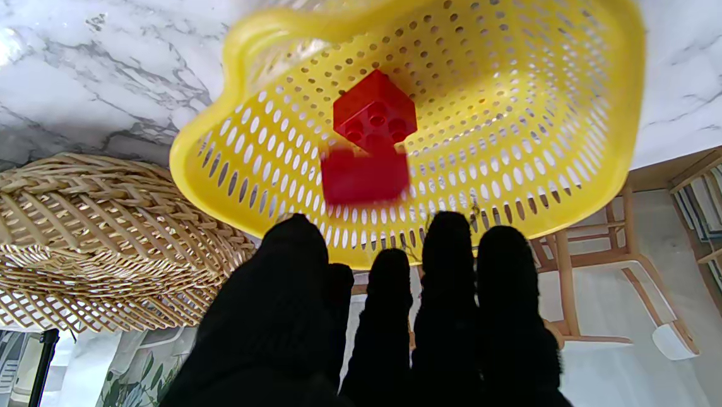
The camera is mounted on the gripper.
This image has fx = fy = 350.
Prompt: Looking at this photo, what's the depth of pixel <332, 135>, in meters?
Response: 0.20 m.

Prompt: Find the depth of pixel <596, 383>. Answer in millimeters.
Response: 450 mm.

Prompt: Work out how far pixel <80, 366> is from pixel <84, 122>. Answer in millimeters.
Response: 1189 mm.

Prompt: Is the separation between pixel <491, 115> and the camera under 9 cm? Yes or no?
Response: No.

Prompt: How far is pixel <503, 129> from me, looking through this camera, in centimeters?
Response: 20 cm.

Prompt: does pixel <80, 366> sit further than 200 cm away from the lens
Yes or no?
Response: No.

